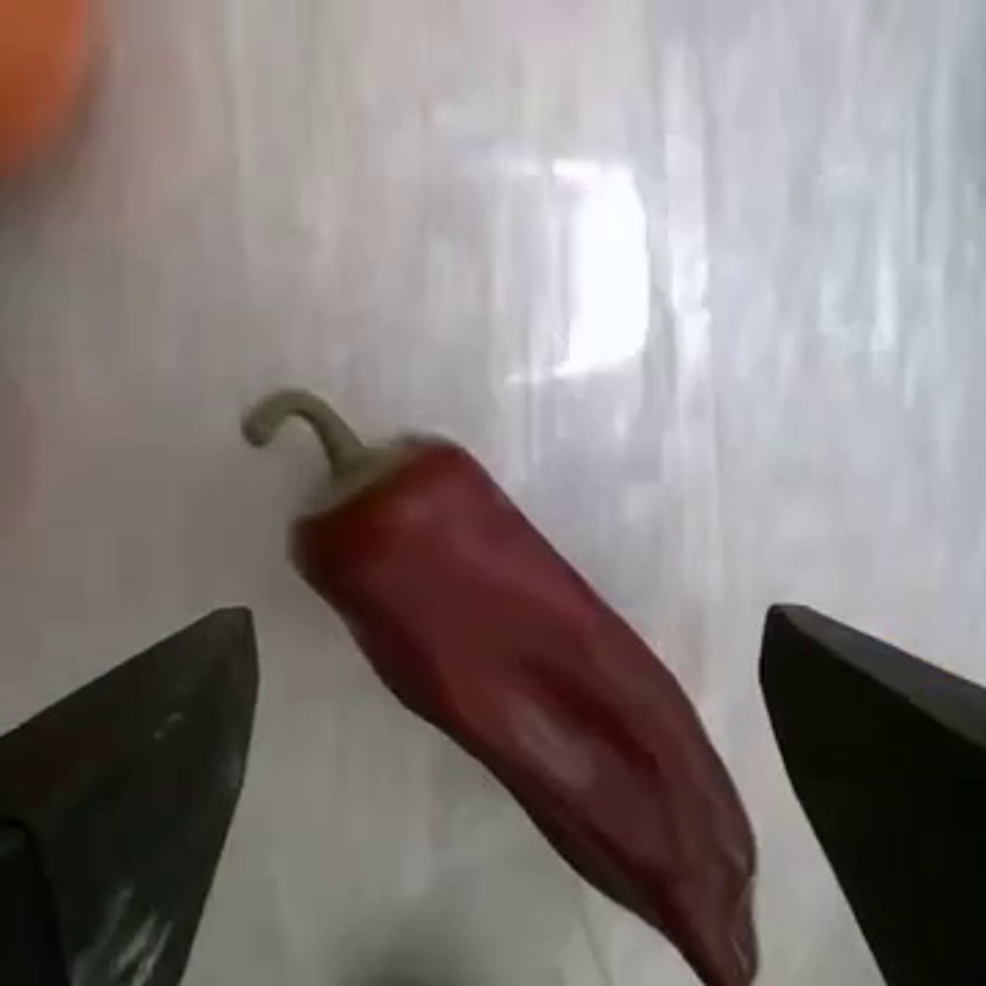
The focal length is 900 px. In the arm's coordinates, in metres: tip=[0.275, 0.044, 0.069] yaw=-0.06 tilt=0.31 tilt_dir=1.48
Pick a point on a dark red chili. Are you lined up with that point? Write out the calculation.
Dark red chili: at (513, 672)
Where the gripper would land: (486, 594)
Error right in the picture ≈ 0.005 m
Error up in the picture ≈ -0.014 m
Picture right, in the arm's axes = (cos(yaw), sin(yaw)) = (cos(-0.06), sin(-0.06)) = (0.998, -0.060)
Picture up, in the arm's axes = (-sin(yaw), cos(yaw)) = (0.060, 0.998)
Move = error right * picture right + error up * picture up = 0.005 * (0.998, -0.060) + (-0.014) * (0.060, 0.998) = (0.004, -0.014) m
Goal = tip + move = (0.275, 0.044) + (0.004, -0.014) = (0.279, 0.030) m
Length of the move = sqrt(0.004^2 + (-0.014)^2) = 0.015 m
Lined up (within 0.02 m)? 0.015 < 0.02, so yes
